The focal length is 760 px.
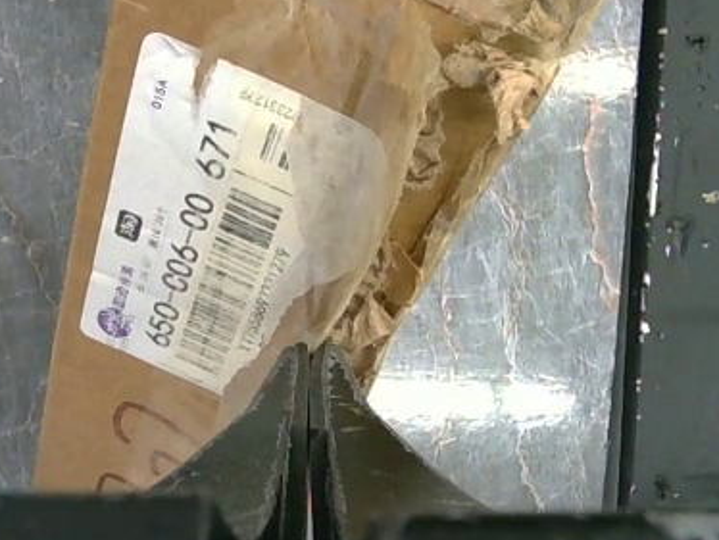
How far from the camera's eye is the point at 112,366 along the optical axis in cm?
17.1

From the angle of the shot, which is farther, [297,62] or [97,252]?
[97,252]

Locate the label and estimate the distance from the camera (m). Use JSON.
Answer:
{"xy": [243, 218], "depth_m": 0.143}

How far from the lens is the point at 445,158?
0.412ft

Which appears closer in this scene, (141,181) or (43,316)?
(141,181)

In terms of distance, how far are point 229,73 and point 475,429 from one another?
0.199m

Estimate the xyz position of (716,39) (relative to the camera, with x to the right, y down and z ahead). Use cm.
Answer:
(13.8, -9.0, 29.8)

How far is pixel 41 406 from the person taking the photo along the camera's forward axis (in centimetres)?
26.0

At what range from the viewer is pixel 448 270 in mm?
284

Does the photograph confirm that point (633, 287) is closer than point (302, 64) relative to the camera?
No

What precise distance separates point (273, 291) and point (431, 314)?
0.464 feet

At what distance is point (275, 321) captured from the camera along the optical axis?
154 mm

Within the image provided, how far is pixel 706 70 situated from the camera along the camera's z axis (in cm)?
29.8

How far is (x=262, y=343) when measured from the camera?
0.158 meters

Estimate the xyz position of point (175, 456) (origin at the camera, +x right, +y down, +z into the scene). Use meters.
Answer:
(-0.045, 0.046, 0.183)

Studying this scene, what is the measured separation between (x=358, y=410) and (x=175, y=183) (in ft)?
0.191

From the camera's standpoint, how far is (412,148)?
4.86 inches

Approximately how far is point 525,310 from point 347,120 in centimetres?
18.1
